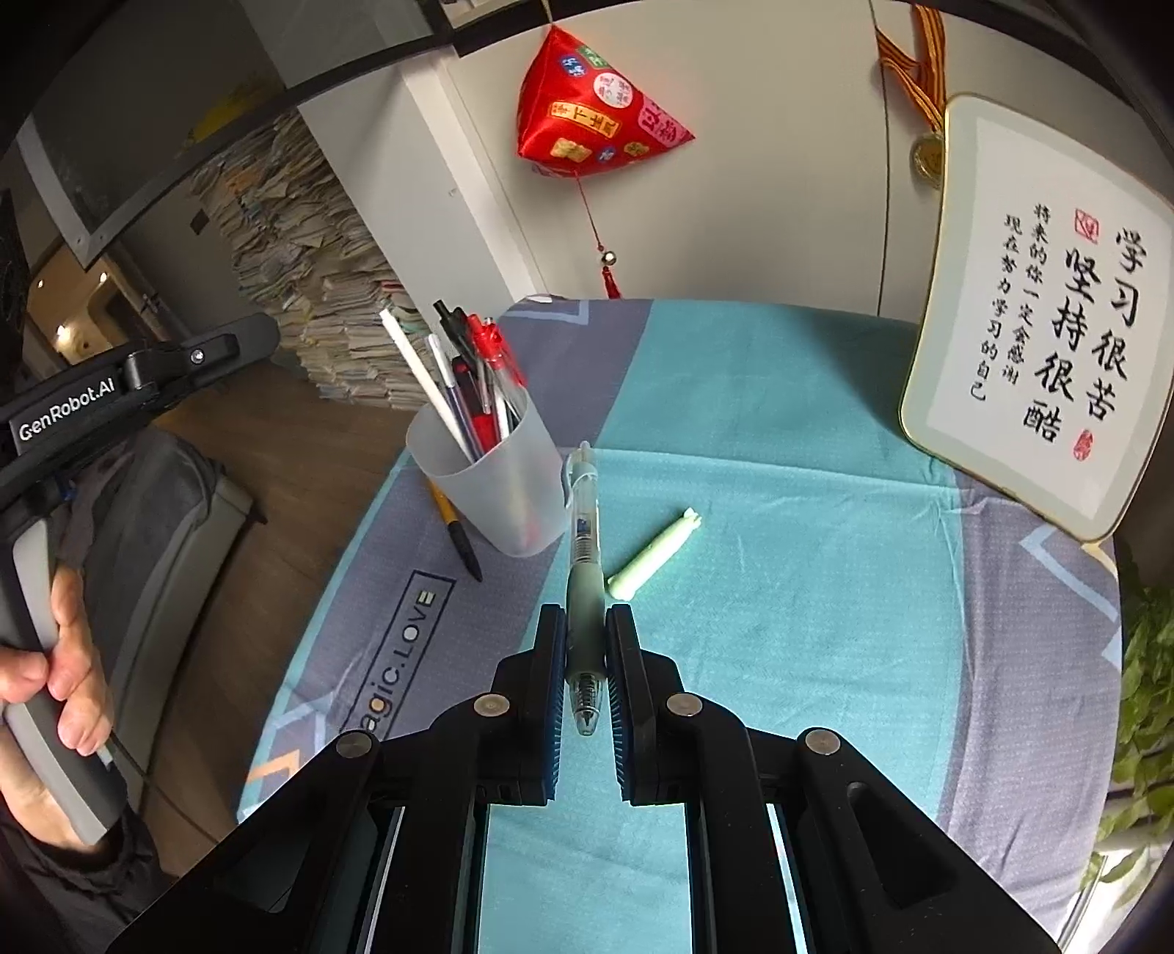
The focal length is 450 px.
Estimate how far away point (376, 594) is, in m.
0.306
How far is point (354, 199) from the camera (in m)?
0.562
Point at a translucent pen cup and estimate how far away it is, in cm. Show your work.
Position in the image: (511, 494)
Opposite edges: (448, 496), (552, 441)
Size in pixels = sqrt((552 - 448)**2 + (496 - 441)**2) = 118 px
Actual size ~ 6.4 cm
Depth = focal length * actual size / size in pixels = 450 * 6.4 / 118 = 24.4 cm
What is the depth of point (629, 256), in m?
0.588
